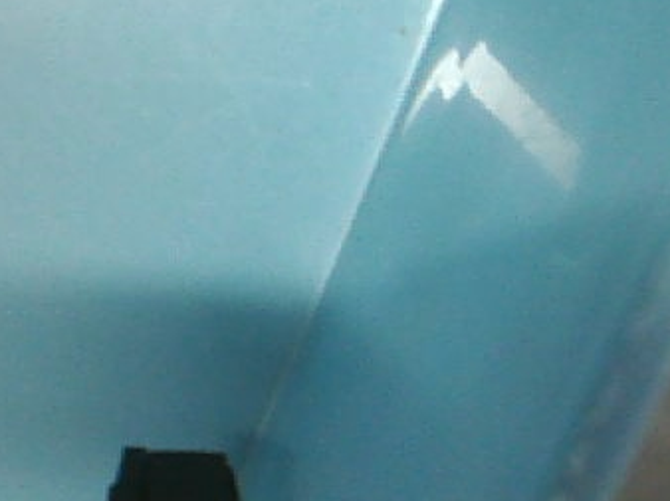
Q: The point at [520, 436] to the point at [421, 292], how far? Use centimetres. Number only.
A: 3.3
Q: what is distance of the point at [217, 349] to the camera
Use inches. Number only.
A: 5.5
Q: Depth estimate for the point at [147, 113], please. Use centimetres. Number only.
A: 12.9
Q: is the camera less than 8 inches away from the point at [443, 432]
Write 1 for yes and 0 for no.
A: 1
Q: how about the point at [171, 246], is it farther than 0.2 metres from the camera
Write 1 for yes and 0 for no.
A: 0
